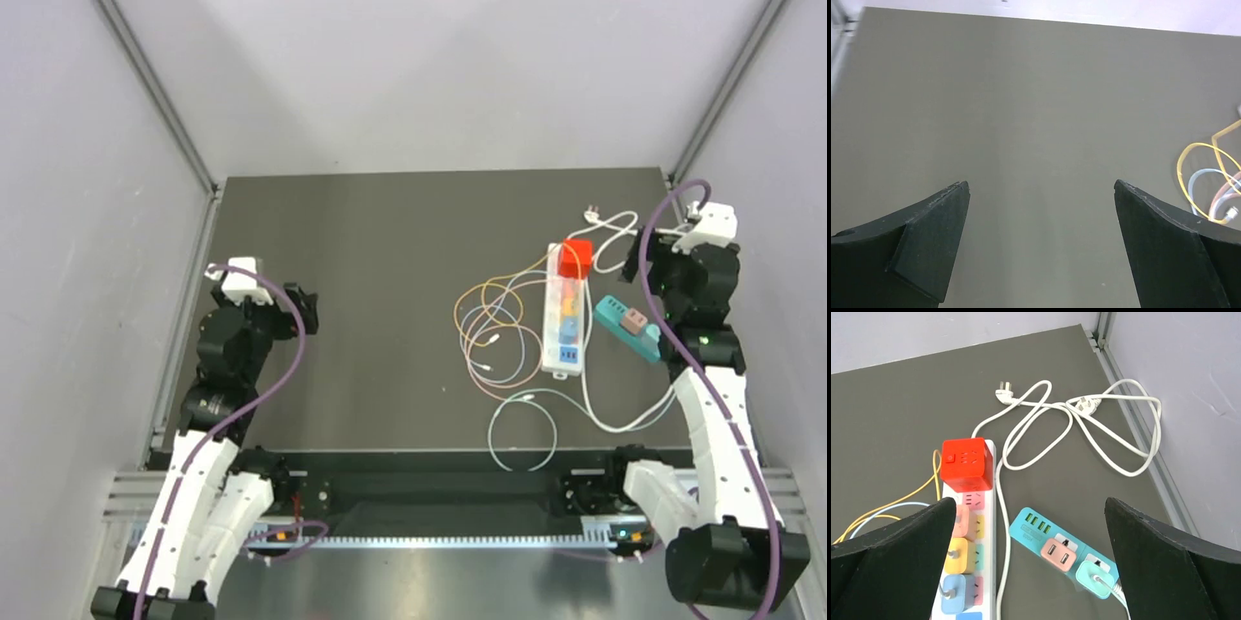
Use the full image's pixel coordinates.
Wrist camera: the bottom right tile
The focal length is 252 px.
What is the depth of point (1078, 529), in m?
0.384
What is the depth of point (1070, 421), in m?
0.456
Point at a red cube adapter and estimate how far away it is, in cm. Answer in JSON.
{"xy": [966, 465], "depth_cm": 33.7}
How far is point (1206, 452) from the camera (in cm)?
35.6
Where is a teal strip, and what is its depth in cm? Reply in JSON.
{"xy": [1032, 528], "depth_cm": 35.9}
